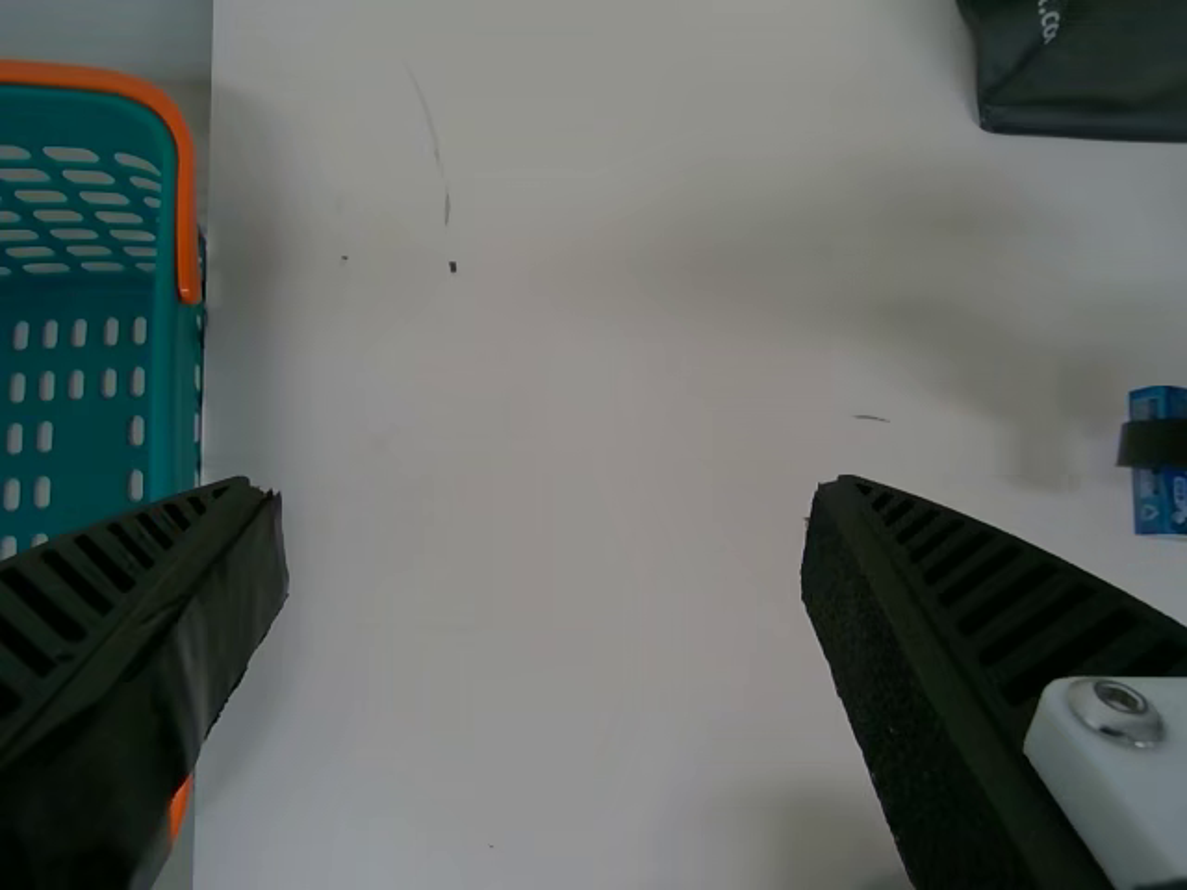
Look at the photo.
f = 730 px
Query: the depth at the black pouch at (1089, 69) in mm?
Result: 454 mm.
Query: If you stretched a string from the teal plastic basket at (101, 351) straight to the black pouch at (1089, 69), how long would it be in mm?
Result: 679 mm.
